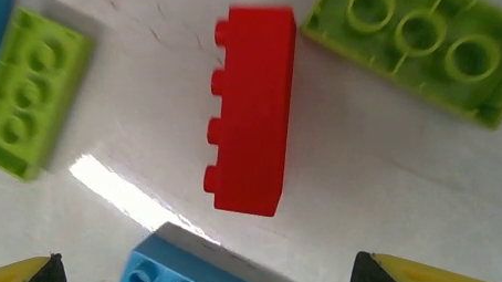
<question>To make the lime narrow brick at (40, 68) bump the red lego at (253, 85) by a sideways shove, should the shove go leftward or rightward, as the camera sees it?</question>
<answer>Rightward.</answer>
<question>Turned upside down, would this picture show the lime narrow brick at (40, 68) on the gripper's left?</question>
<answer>No.</answer>
